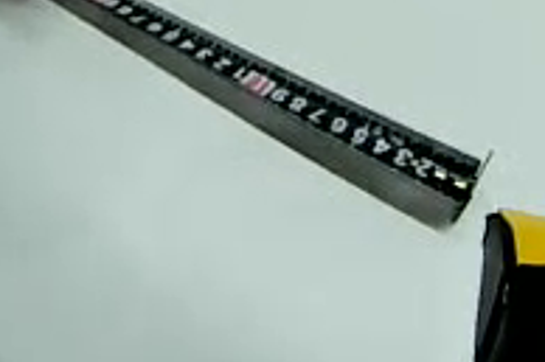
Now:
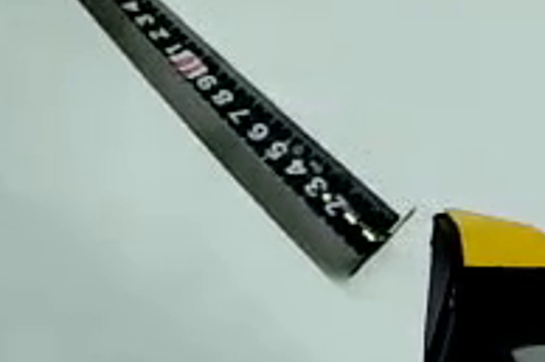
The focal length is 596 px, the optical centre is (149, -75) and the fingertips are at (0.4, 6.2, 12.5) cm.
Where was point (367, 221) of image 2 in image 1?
[456, 172]
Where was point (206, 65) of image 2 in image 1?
[273, 81]
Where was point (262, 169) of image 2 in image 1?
[352, 155]
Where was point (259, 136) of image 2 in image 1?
[341, 127]
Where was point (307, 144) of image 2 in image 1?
[384, 124]
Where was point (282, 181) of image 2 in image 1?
[373, 159]
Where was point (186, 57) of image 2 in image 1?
[254, 78]
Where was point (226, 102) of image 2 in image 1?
[302, 107]
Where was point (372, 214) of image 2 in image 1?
[457, 166]
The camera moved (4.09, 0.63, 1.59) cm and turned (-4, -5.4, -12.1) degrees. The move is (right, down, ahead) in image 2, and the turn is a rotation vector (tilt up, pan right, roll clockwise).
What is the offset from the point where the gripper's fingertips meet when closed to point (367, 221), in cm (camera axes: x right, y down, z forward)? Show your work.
In image 1: (456, 172)
Lens distortion: too large to triangulate
Depth by eye: about 17.5 cm
Right of the camera: about 7.4 cm
Down from the camera: about 10.0 cm
Offset = (right, down, depth) - fingertips = (7.4, 10.0, 17.5) - (0.4, 6.2, 12.5) = (7.0, 3.8, 5.0) cm
Between the fingers? no
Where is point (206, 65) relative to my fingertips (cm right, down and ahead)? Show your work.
In image 1: (273, 81)
Lens distortion: small
Corrected for the turn = (273, 81) rotated by (4, 5.4, 12.1) degrees = (298, 69)
Disparity in x = 298 - 206 = 92 px
Pixels from centre = 298 - 149 = 149 px
Depth = (focal length * move right - pixels from centre * move ahead) / disparity = (596 * 4.09 - 149 * 1.59) / 92 = (2437.64 - 236.91) / 92 = 2200.73 / 92 = 23.9 cm
Right of the camera: about 2.3 cm
Down from the camera: about 5.8 cm
Offset = (right, down, depth) - fingertips = (2.3, 5.8, 23.9) - (0.4, 6.2, 12.5) = (1.9, -0.4, 11.4) cm
Between the fingers? no
